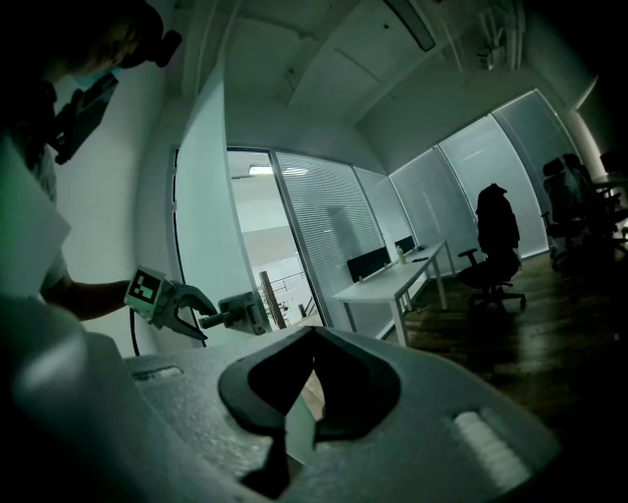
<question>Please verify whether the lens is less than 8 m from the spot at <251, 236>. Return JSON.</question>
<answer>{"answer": true}</answer>
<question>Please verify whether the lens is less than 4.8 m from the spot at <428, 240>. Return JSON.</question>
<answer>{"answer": true}</answer>
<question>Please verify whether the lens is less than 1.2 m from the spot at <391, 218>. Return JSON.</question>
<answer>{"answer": false}</answer>
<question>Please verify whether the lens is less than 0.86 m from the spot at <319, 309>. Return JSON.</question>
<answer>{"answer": false}</answer>
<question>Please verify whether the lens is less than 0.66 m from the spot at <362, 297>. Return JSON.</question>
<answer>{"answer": false}</answer>
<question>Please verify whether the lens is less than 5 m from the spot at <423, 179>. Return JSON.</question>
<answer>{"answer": true}</answer>
